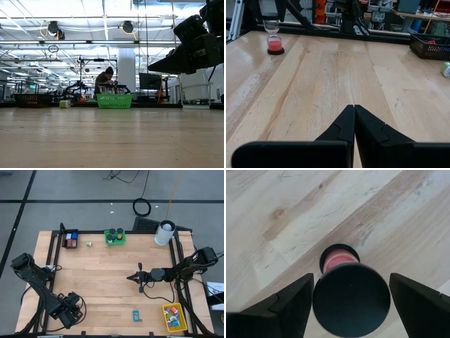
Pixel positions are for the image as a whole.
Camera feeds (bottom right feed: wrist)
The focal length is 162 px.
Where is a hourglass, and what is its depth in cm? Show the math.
Position in the image: (349, 293)
Edge pixels: (323, 273), (377, 326)
Size in the image = √((377 - 323)² + (326 - 273)²) = 76 px
Real size ≈ 4.9 cm
Distance = focal length × real size / size in the image = 162 × 4.9 / 76 = 10.4 cm
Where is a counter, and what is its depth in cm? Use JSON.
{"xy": [251, 219], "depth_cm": 17.8}
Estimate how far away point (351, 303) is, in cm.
9.9
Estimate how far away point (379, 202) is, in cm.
18.1
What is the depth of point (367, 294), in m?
0.099
